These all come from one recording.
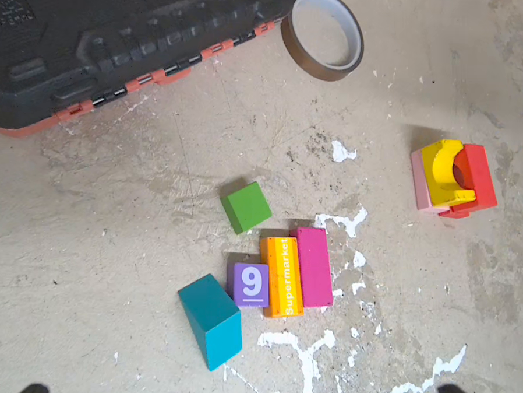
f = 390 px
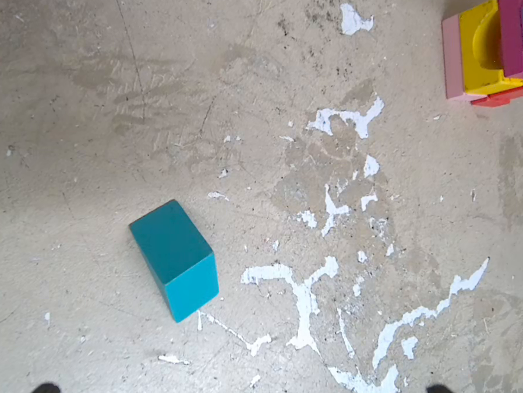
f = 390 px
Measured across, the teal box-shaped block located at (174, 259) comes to 3.1cm.
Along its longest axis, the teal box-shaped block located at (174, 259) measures 5.7cm.
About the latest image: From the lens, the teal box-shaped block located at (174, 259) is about 19.8cm away.
